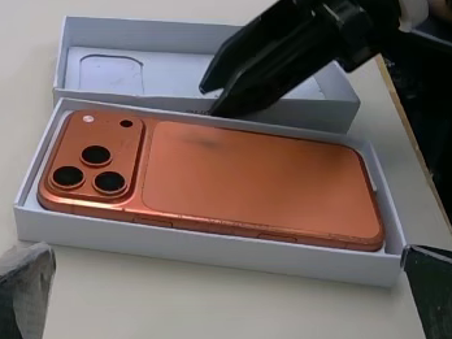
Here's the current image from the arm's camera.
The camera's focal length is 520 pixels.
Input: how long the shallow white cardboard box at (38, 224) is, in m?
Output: 0.175 m
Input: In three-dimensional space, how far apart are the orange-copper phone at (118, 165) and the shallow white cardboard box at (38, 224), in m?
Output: 0.048 m
